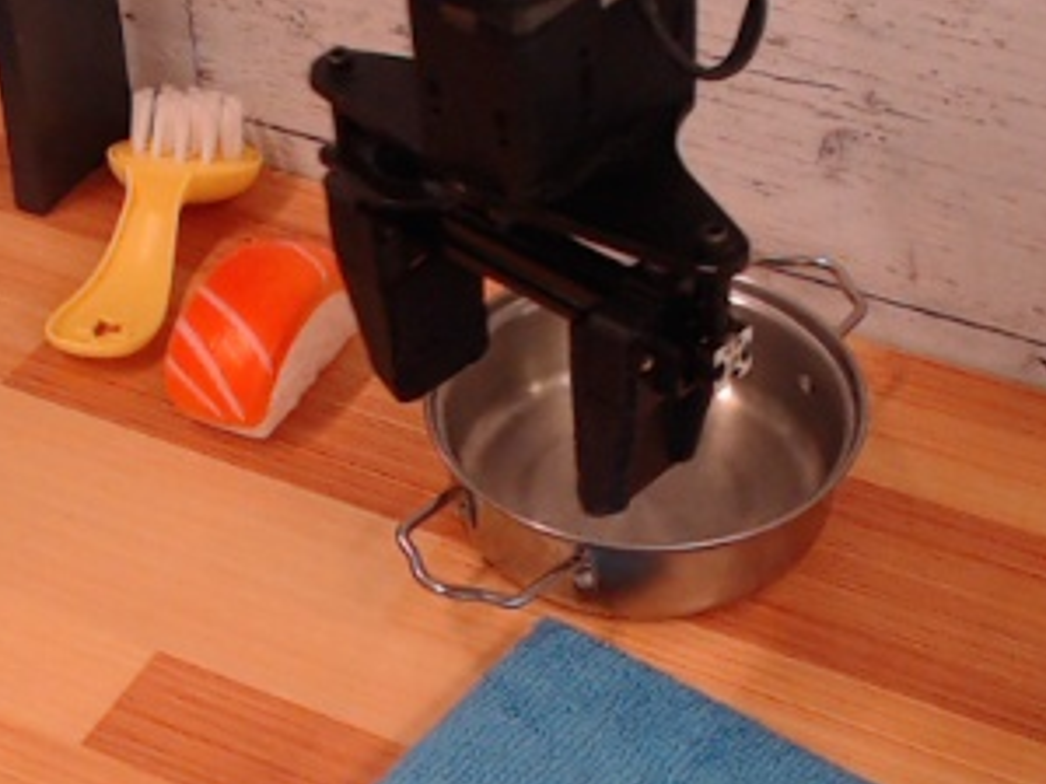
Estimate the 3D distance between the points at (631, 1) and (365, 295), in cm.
8.6
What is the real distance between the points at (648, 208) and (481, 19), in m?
0.044
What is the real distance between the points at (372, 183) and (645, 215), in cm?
6.4
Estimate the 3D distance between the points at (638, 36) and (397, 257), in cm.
7.1
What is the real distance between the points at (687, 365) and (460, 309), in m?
0.078
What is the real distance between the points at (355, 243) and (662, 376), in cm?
7.1
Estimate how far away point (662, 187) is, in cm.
37.2
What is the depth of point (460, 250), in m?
0.405
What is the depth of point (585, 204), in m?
0.370
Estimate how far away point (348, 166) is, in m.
0.407
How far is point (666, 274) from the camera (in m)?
0.372
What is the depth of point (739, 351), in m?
0.375
